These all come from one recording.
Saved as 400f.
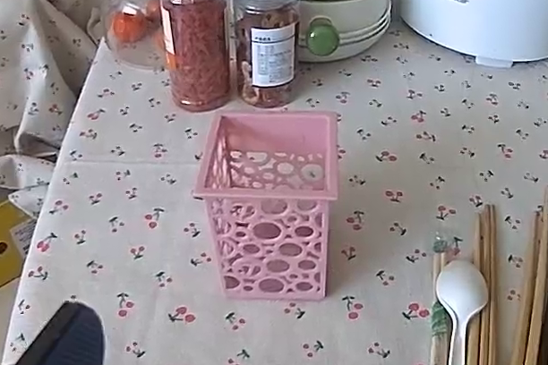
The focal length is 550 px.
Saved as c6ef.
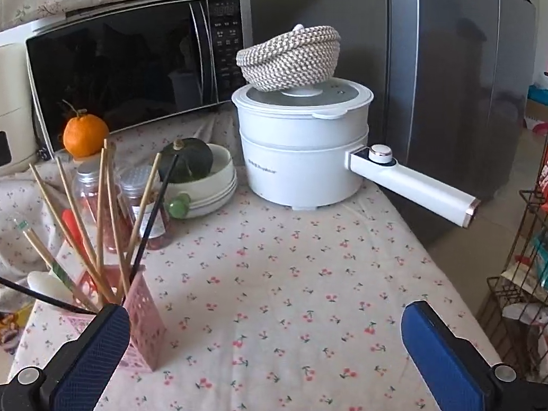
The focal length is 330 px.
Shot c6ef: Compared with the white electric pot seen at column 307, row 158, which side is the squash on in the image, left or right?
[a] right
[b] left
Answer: [b]
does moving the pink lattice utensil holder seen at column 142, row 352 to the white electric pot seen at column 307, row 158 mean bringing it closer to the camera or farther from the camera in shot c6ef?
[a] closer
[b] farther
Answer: [b]
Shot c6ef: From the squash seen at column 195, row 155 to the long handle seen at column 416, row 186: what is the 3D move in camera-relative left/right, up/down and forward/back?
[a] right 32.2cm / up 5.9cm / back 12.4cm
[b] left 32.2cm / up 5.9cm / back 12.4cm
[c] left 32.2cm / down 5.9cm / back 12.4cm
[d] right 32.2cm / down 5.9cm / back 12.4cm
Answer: [d]
